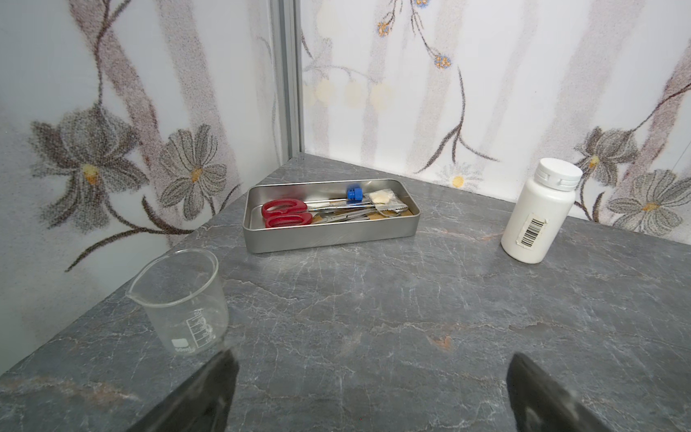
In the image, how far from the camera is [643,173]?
1.194 feet

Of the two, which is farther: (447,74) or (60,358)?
(447,74)

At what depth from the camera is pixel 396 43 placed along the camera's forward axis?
408mm

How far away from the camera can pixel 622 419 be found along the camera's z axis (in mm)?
183

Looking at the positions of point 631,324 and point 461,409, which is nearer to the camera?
point 461,409

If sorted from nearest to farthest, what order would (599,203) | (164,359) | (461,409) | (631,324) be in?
(461,409), (164,359), (631,324), (599,203)

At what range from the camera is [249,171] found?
47.6 centimetres

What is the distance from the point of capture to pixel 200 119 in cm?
36.7

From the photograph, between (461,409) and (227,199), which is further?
(227,199)

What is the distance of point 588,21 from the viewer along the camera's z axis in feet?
1.036

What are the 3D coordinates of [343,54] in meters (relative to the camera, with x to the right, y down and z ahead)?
(-0.002, -0.249, 0.444)

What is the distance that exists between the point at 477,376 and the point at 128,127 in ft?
1.275

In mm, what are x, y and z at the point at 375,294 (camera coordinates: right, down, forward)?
(30, 71, 265)

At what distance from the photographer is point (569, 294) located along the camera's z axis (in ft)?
0.883

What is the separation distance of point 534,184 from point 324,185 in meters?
0.251

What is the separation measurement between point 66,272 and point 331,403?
0.262 meters

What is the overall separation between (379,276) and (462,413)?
127 mm

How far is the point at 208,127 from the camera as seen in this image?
0.380 m

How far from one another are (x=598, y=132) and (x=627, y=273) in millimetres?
192

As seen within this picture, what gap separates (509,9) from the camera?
34.0 cm

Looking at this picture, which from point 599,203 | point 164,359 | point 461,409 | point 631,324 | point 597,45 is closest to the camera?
point 461,409

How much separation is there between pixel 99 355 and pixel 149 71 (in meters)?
0.250

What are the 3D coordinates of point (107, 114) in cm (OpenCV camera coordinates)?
(-22.4, -9.1, 27.6)
